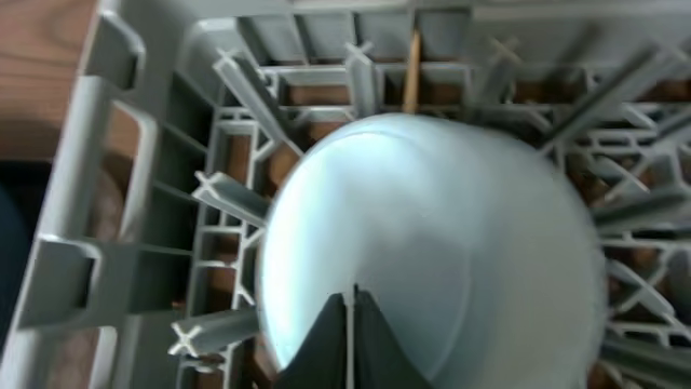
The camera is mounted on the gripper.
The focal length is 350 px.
Operator: What's the distance from my viewpoint to the point at x=239, y=197? Tell me briefly.
Robot: Roughly 138 mm.
Operator: The point at x=67, y=132 vs the point at x=515, y=168, which is nearer the lens? Tell me briefly.
Robot: Going with the point at x=515, y=168.
Operator: distance camera the point at x=38, y=76
Tell me briefly.
Robot: Looks like 270 mm.
Operator: Estimate how far the point at x=162, y=19 lies from the point at x=338, y=63 in the physical scene. Tell me briefly.
Robot: About 100 mm apart.
Operator: From the camera, how far is the point at x=162, y=19? Tell me briefly.
Robot: Close to 169 mm.
